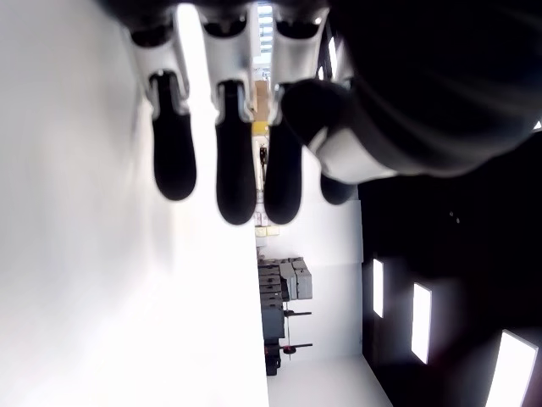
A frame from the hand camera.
* **depth of the spot at pixel (356, 211) (metres):** 3.4
* **depth to the spot at pixel (437, 320) (metres):** 2.4
* **depth of the spot at pixel (459, 292) (metres):** 2.2
* **direct distance the spot at pixel (131, 86)–the spot at pixel (368, 289) (metres):** 3.6
* **the spot at pixel (456, 298) observed depth (metres):** 2.2
